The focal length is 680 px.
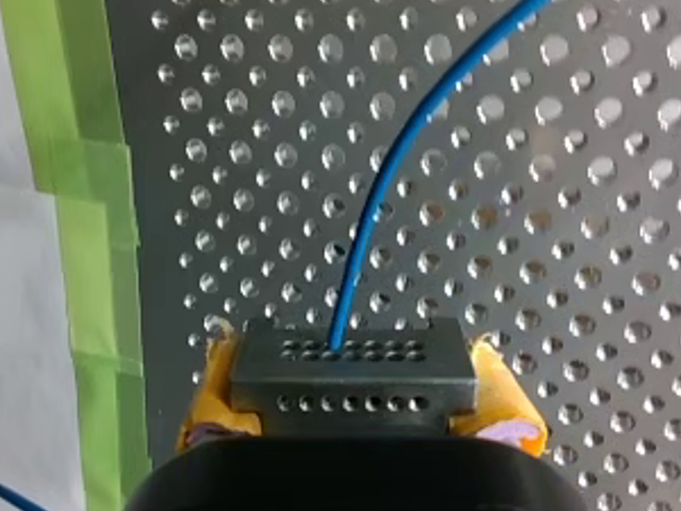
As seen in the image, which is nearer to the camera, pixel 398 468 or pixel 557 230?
pixel 398 468

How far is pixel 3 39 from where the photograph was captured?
0.30 m

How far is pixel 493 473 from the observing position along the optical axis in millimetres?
81

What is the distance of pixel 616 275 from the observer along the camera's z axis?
0.26 meters

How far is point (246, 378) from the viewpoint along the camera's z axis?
11.4cm

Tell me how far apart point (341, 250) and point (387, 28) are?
9.0 cm

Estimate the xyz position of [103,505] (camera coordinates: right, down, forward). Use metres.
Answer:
(-0.132, 0.139, 0.379)

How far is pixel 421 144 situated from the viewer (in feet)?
0.85

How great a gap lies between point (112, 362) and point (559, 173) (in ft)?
0.76

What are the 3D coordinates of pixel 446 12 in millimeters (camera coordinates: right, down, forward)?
(37, -85, 243)

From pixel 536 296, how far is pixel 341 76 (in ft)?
0.37

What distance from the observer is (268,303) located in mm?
304

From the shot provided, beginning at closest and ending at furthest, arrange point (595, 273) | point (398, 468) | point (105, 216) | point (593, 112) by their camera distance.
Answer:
point (398, 468)
point (593, 112)
point (595, 273)
point (105, 216)

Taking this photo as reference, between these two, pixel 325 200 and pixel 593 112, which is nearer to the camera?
pixel 593 112

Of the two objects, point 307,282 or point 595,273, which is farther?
point 307,282

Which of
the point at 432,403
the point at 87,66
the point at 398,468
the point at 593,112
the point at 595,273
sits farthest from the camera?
the point at 87,66

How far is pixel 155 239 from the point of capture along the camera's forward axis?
309 millimetres

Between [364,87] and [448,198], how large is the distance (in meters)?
0.05

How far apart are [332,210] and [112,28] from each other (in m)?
0.12

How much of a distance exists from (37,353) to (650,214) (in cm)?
30.0

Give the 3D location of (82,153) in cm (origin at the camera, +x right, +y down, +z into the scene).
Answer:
(-11.4, -4.5, 30.5)

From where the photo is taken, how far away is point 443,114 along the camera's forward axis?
25.5 centimetres

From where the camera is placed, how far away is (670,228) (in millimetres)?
246
